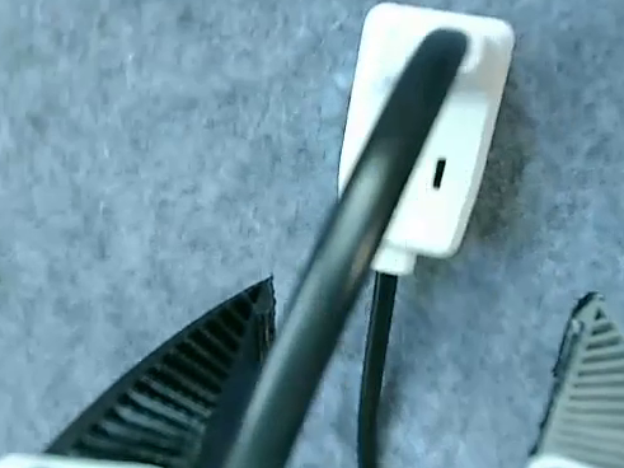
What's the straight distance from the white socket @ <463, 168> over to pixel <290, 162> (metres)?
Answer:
0.045
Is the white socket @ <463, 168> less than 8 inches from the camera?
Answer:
Yes
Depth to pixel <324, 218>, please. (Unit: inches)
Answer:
5.8
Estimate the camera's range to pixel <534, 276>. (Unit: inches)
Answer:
5.5
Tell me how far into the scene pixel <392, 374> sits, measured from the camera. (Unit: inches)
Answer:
6.1
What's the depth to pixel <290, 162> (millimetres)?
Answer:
145
